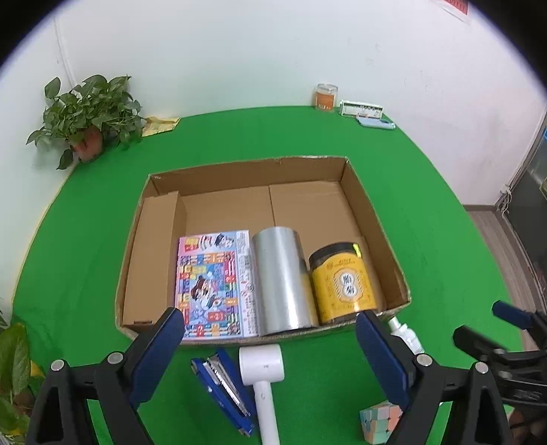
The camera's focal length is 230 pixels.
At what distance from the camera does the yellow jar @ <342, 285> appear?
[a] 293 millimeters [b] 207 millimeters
a
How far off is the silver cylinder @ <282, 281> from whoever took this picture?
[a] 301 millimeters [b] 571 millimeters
a
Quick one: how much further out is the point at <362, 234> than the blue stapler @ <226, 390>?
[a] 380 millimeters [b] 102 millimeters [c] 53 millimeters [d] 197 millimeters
d
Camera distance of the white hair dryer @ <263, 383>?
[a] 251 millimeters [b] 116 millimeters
a
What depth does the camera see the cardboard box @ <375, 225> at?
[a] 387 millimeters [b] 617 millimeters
a
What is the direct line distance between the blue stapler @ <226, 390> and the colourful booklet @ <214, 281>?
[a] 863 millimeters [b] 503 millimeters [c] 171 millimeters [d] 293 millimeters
c
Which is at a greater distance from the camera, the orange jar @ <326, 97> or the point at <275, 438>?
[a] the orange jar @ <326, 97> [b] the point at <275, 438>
a
